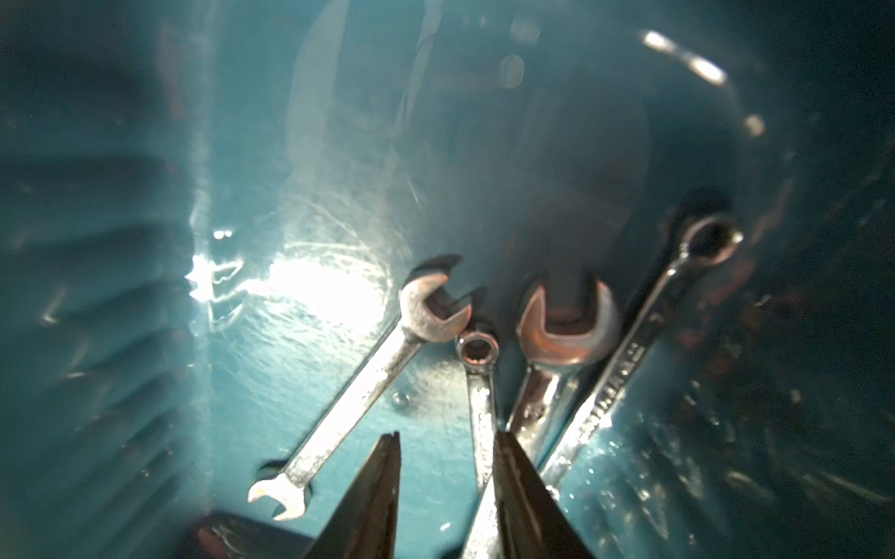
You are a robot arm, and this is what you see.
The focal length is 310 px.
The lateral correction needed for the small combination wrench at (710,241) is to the right.
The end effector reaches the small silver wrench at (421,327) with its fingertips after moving 7mm left, 34mm up and 13mm forward.
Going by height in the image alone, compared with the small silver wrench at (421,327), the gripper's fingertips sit lower.
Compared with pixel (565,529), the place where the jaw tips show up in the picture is higher.
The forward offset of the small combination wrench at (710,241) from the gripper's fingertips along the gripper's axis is 8mm.
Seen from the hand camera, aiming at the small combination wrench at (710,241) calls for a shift up.
